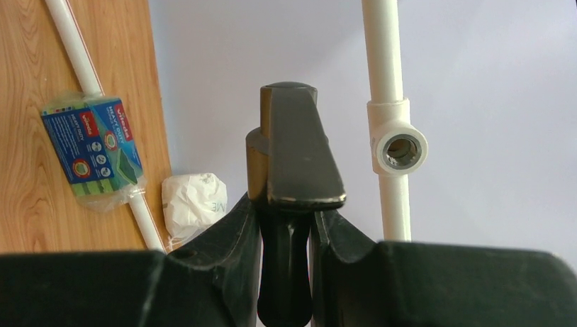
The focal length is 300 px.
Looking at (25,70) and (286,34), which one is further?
(286,34)

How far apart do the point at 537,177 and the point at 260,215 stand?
0.77m

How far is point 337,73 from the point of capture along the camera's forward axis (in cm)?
68.7

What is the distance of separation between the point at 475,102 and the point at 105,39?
74.3 centimetres

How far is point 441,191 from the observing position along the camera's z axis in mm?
671

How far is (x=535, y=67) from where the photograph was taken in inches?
26.00

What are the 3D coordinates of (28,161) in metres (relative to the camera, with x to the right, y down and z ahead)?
(-0.288, -0.002, 0.330)

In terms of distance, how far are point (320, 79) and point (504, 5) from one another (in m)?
0.43

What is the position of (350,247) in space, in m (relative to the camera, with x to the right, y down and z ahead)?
(0.016, 0.022, 0.078)

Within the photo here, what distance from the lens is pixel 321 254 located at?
78mm

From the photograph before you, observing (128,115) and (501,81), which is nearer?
(128,115)

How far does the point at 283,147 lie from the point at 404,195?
20.0 cm

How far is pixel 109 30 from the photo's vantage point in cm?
51.6

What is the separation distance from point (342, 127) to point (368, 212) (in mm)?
199

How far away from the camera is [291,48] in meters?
0.69

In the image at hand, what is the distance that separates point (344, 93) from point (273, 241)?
2.026 ft

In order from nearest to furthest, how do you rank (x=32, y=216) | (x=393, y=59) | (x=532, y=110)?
(x=393, y=59) < (x=32, y=216) < (x=532, y=110)

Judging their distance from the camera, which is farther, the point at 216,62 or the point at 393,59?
the point at 216,62

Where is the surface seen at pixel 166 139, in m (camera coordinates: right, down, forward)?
(-0.271, -0.053, 0.667)

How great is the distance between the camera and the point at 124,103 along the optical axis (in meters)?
0.53

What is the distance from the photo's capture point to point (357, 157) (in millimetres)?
683

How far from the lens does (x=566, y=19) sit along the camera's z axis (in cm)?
65.8

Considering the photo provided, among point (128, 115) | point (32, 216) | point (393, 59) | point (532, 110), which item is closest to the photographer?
point (393, 59)
